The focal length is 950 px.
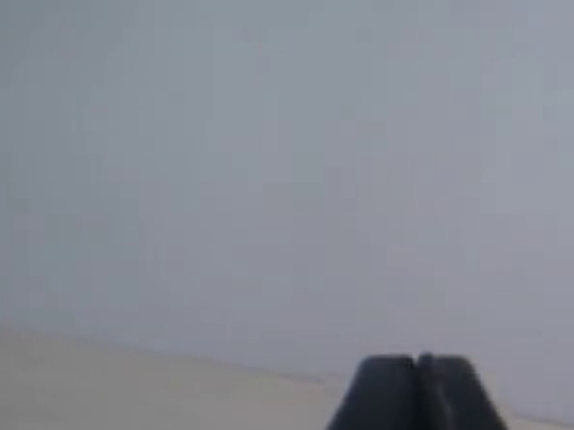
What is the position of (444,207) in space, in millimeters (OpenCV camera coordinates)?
(116, -5, 699)

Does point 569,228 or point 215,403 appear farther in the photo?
point 215,403

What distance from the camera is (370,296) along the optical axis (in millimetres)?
749

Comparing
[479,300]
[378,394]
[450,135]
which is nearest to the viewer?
[378,394]

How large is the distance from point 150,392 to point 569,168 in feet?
1.18

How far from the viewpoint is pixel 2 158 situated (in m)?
0.74

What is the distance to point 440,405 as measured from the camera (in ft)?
0.33

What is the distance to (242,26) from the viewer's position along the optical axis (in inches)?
25.66

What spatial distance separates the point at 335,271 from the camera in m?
0.74

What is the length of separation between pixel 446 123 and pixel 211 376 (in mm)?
288

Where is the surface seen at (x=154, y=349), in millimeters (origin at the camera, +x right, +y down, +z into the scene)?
(-104, 107, 799)

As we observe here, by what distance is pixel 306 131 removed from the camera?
27.02 inches

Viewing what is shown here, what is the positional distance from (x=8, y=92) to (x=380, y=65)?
0.27 meters

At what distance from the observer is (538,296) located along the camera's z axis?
725 millimetres

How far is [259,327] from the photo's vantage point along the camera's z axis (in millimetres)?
779

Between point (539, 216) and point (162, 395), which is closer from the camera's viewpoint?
point (539, 216)

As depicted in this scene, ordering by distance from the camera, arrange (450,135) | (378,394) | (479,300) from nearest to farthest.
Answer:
(378,394) → (450,135) → (479,300)

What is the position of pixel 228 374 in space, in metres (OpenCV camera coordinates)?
(-0.046, 0.128, 0.794)

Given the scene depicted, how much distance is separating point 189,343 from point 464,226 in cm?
24.5

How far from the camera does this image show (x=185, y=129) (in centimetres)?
70.2

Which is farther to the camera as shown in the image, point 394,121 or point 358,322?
point 358,322

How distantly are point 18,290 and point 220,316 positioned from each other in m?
0.16

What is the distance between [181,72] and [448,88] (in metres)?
0.19
